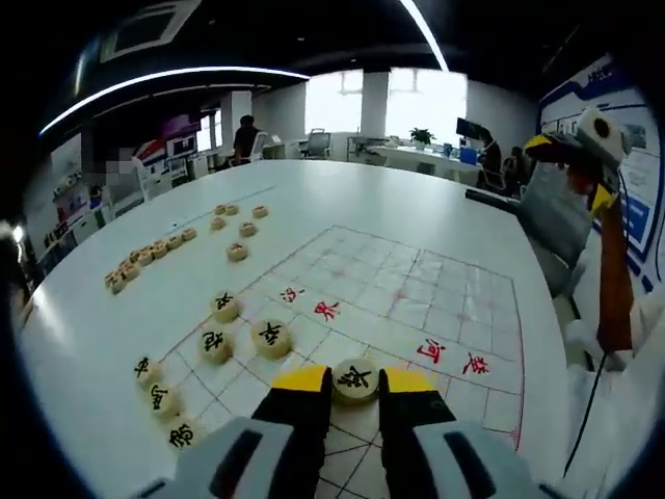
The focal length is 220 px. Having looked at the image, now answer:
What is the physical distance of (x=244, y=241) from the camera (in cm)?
26.5

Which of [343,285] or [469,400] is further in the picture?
[343,285]

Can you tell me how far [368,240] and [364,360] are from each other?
173mm

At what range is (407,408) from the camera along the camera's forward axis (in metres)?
0.069

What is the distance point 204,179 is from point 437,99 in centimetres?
464.0

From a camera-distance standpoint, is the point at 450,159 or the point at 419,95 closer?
the point at 450,159

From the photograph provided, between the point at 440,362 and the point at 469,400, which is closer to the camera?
the point at 469,400

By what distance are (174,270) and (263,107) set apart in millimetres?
7165

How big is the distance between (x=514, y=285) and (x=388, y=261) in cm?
15.8

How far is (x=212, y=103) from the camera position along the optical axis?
13.039 feet

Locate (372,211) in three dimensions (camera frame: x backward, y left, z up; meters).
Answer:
(-0.358, -0.042, 0.096)

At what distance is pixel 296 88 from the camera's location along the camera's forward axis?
14.098ft

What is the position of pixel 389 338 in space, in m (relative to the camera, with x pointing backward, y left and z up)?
(-0.151, -0.030, -0.050)

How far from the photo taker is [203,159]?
3.745 meters

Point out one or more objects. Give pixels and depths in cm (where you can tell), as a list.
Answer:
- potted plant (421, 135): 254.4 cm
- long curved strip light (164, 74)
- large white table (343, 198): 41.5 cm

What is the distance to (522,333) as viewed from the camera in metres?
0.146

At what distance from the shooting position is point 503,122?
9.037 ft

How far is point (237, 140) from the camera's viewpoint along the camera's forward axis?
228.3 cm
